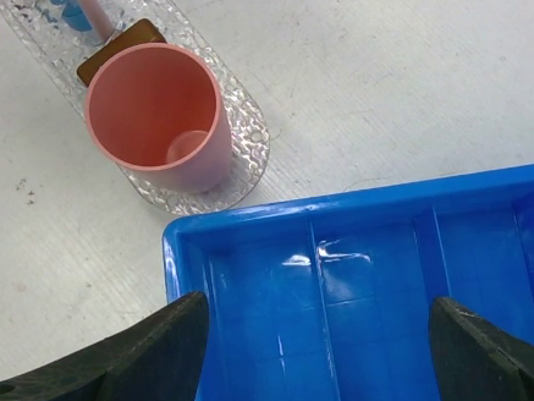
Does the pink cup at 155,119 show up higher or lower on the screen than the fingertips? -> Higher.
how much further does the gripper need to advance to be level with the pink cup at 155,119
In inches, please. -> 8.2 in.
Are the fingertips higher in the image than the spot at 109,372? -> Yes.
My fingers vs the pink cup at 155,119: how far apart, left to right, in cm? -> Left: 11.9 cm.
